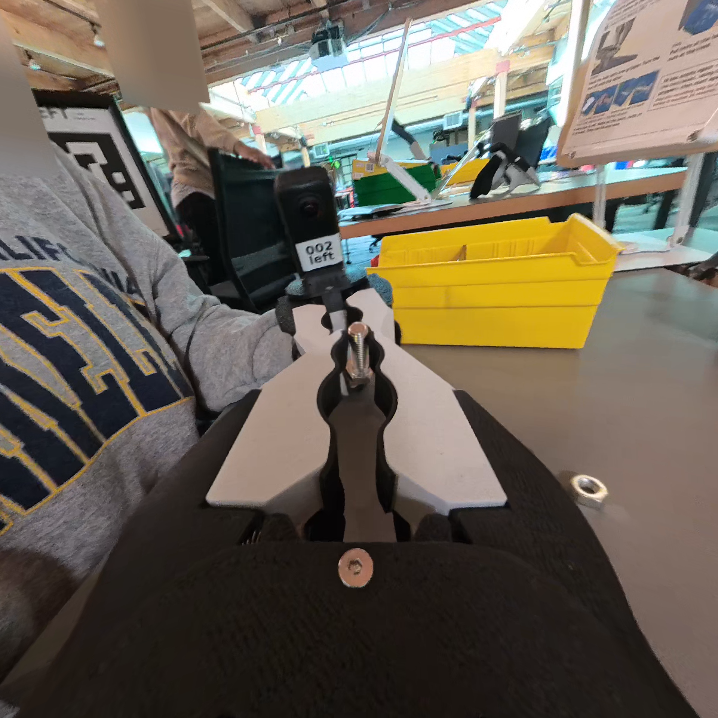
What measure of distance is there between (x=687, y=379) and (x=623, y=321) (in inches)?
4.56

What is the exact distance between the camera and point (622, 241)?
1.934 feet

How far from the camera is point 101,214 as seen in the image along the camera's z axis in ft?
0.989

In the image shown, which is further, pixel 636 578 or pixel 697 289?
pixel 697 289

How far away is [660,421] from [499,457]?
0.242 meters

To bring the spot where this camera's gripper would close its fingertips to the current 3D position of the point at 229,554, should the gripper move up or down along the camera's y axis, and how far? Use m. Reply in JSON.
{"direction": "down", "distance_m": 0.047}

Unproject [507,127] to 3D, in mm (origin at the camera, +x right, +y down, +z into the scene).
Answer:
(1094, -1707, 2223)

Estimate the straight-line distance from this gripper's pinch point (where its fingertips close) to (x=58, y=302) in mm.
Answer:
252

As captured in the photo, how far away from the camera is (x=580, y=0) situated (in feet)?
13.707

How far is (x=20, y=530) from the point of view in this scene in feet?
0.595

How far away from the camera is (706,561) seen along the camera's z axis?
0.148 metres

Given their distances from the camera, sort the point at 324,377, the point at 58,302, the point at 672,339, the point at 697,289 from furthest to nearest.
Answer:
1. the point at 697,289
2. the point at 672,339
3. the point at 58,302
4. the point at 324,377

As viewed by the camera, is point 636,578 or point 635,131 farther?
point 635,131

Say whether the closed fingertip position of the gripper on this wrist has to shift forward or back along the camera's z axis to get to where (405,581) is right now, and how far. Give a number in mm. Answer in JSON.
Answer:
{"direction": "back", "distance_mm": 105}

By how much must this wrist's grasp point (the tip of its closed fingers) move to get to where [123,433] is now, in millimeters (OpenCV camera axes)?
(-195, 75, 96)

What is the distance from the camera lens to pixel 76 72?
14.536 ft

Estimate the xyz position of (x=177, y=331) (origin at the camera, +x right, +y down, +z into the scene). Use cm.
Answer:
(-21.1, -3.1, 35.0)

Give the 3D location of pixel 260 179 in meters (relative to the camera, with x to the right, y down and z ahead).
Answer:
(-0.380, -0.690, 1.157)

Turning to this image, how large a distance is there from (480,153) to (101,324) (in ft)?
2.873

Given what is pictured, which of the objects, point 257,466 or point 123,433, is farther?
point 123,433

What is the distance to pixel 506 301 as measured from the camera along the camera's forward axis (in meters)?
0.306

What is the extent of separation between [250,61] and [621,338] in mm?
6771

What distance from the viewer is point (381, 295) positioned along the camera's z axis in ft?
0.741

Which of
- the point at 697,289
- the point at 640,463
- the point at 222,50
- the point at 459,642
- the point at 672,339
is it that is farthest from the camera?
the point at 222,50

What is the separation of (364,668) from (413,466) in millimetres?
37

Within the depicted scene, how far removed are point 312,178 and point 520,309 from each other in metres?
0.231

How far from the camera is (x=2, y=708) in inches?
5.64
